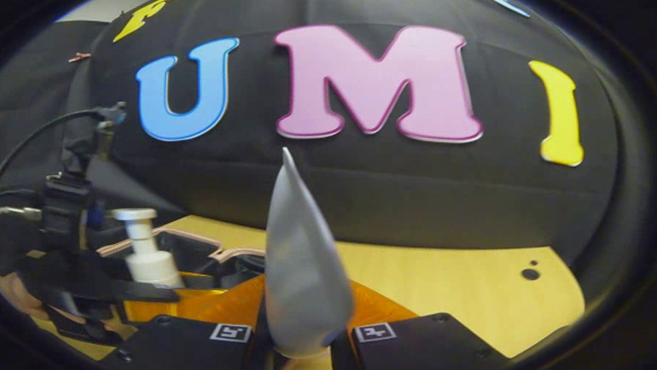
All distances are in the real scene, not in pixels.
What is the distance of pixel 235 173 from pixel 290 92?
0.765 feet

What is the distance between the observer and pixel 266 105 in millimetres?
382

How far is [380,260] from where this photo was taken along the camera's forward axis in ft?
1.398

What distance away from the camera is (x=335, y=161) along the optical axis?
1.332 feet

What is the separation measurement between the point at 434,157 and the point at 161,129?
62.4 centimetres

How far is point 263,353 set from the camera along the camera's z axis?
0.053m

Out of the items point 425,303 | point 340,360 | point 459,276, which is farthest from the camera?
point 459,276

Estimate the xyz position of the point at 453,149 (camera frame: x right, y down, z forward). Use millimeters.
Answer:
(234, -78, 349)

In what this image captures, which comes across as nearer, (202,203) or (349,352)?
(349,352)

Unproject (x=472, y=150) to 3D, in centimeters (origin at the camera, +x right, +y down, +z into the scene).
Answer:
(27.6, -7.9, 34.0)

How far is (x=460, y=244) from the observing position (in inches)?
16.84

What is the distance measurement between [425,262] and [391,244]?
97 mm

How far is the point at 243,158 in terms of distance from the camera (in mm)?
439

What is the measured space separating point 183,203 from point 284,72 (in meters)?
0.494

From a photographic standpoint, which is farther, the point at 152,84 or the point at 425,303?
the point at 152,84

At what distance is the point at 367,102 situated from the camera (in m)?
0.348

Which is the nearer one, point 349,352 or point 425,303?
point 349,352

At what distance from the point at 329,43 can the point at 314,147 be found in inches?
9.18

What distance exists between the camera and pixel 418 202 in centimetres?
40.8

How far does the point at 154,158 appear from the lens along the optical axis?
464 millimetres

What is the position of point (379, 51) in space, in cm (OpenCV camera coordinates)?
(10.0, -26.7, 30.4)

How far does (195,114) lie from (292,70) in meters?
0.250

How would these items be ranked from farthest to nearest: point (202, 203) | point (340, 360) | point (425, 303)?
point (202, 203) → point (425, 303) → point (340, 360)
